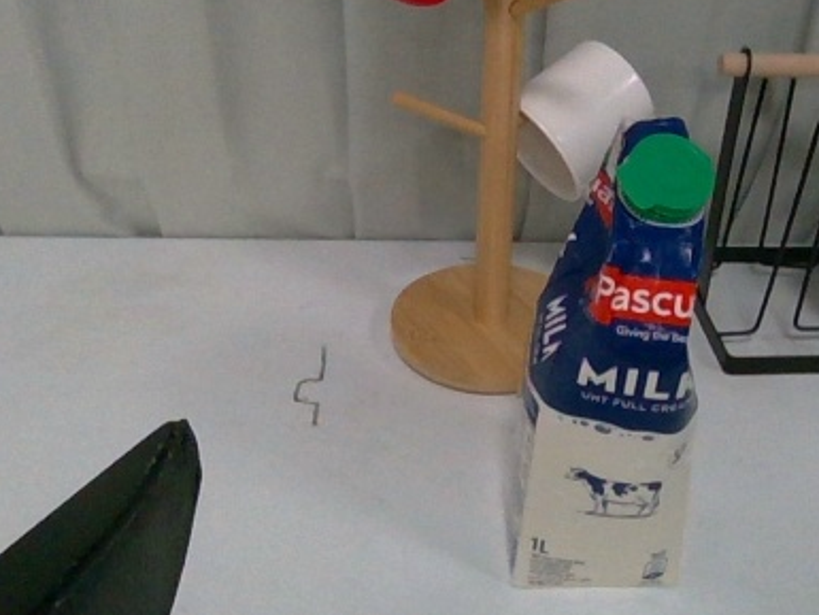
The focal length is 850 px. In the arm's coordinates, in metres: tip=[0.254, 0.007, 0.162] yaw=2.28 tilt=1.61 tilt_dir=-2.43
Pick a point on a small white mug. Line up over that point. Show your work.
Small white mug: at (588, 94)
Going straight down, the gripper lands: below the image
Offset right in the image ≈ 0.070 m
Offset up in the image ≈ 0.376 m
Image right, in the arm's axes = (cos(yaw), sin(yaw)) = (cos(2.28), sin(2.28)) = (-0.651, 0.759)
Image up, in the arm's axes = (-sin(yaw), cos(yaw)) = (-0.759, -0.651)
Move = offset right * image right + offset up * image up = 0.070 * (-0.651, 0.759) + 0.376 * (-0.759, -0.651) = (-0.331, -0.192) m
New position = tip + move = (0.254, 0.007) + (-0.331, -0.192) = (-0.077, -0.185) m
Length of the move = sqrt((-0.331)^2 + (-0.192)^2) = 0.383 m
Lined up already (within 0.02 m)? 0.383 >= 0.02, so no
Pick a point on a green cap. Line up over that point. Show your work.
Green cap: at (669, 175)
Going straight down, the gripper lands: below the image
Offset right in the image ≈ 0.067 m
Offset up in the image ≈ 0.185 m
Image right, in the arm's axes = (cos(yaw), sin(yaw)) = (cos(2.28), sin(2.28)) = (-0.651, 0.759)
Image up, in the arm's axes = (-sin(yaw), cos(yaw)) = (-0.759, -0.651)
Move = offset right * image right + offset up * image up = 0.067 * (-0.651, 0.759) + 0.185 * (-0.759, -0.651) = (-0.184, -0.070) m
New position = tip + move = (0.254, 0.007) + (-0.184, -0.070) = (0.070, -0.063) m
Length of the move = sqrt((-0.184)^2 + (-0.070)^2) = 0.197 m
Lined up already (within 0.02 m)? 0.197 >= 0.02, so no
